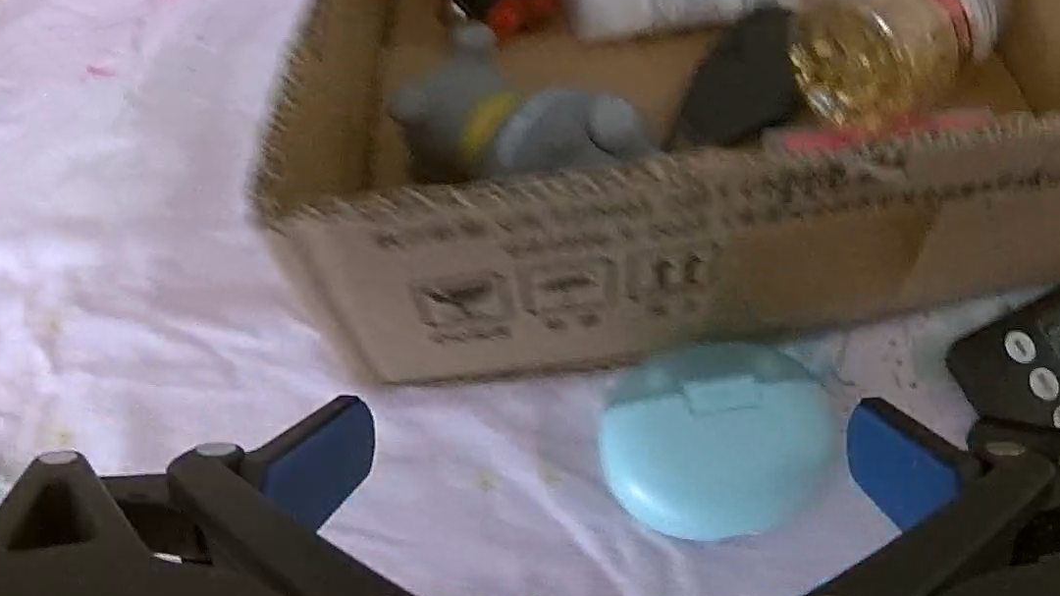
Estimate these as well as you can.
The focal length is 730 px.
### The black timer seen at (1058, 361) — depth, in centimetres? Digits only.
19.2

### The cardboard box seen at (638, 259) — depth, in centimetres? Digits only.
15.9

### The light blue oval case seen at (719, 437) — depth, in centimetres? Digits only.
16.5

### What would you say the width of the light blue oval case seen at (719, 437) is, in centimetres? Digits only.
6.0

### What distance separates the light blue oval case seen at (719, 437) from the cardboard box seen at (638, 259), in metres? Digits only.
0.047

